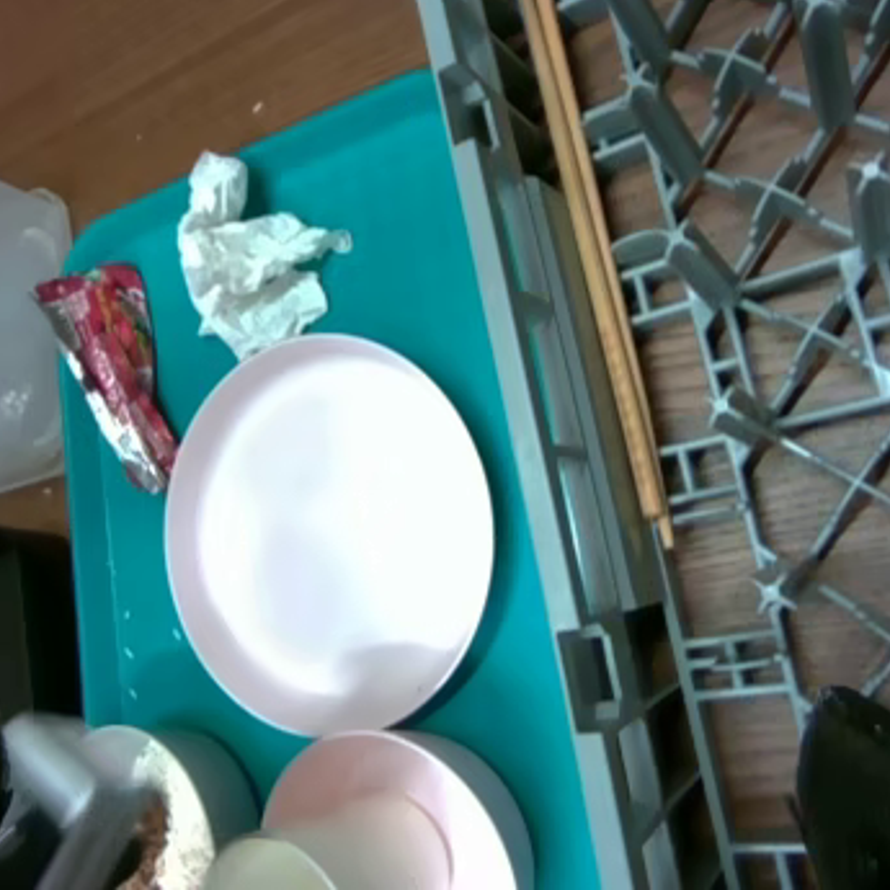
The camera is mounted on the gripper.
Question: For alignment with the thin wooden stick at <579, 189>, what lateral step should the arm take? (in centimetres) Format: JSON Positive means right.
Answer: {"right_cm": 6.8}

Question: Where along the depth axis is the thin wooden stick at <579, 189>, counting from the camera? (in centimetres) Format: JSON
Answer: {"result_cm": 32.3}

